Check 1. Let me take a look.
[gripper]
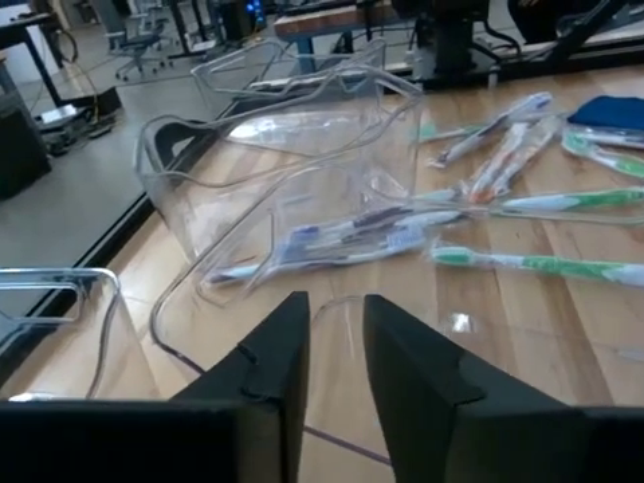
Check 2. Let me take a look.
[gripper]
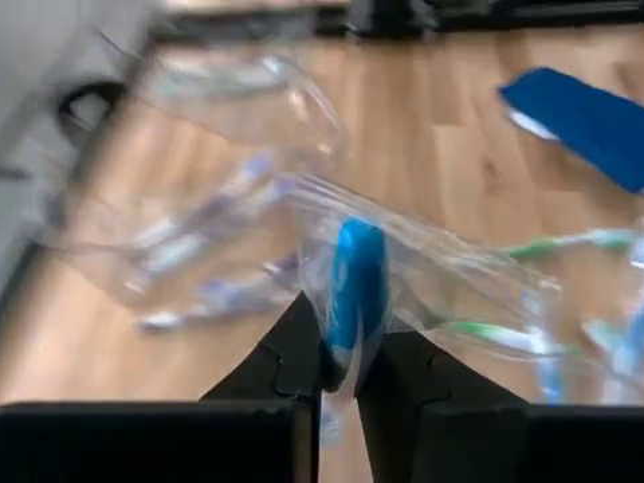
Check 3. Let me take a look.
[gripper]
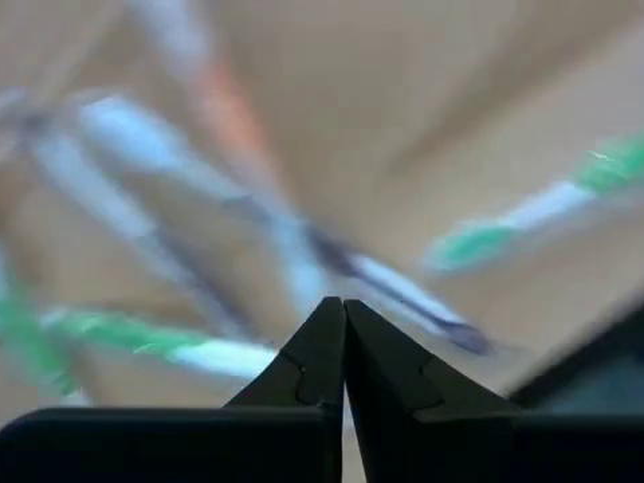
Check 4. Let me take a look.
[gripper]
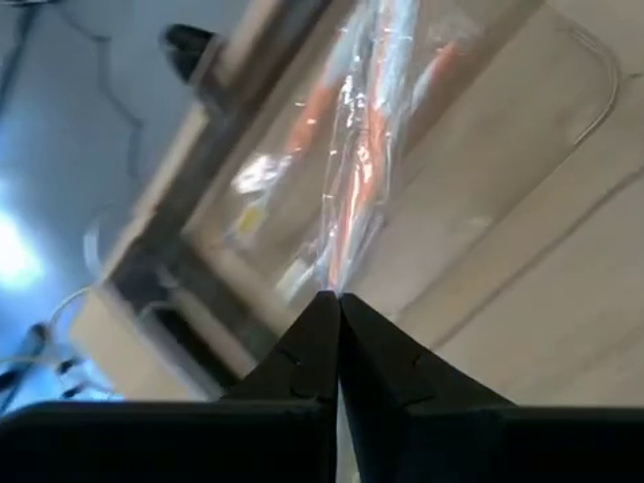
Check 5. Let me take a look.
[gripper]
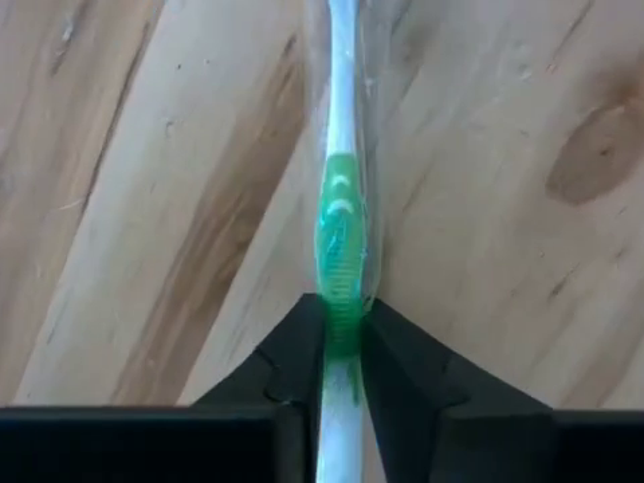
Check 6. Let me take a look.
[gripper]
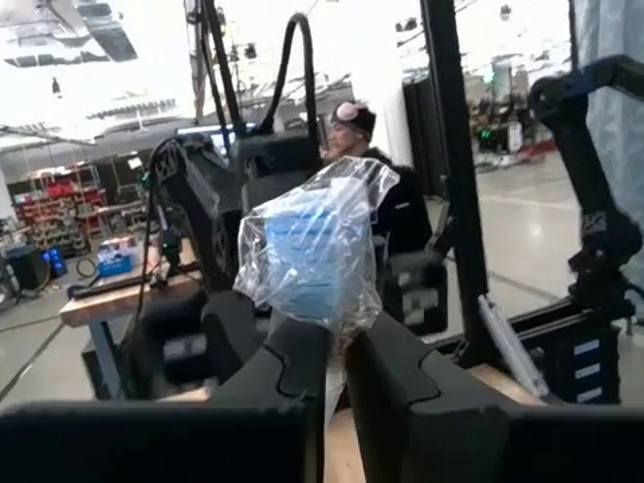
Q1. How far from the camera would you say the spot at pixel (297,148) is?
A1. 0.32 m

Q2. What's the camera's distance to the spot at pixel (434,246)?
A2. 0.64 m

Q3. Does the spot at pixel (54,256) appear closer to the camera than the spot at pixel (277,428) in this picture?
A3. nope

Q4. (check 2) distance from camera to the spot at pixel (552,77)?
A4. 0.55 m

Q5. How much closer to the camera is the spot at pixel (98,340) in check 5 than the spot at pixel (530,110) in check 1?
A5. 0.44 m

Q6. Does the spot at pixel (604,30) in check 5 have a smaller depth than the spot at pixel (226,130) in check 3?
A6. yep

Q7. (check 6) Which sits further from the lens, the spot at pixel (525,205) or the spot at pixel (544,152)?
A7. the spot at pixel (544,152)

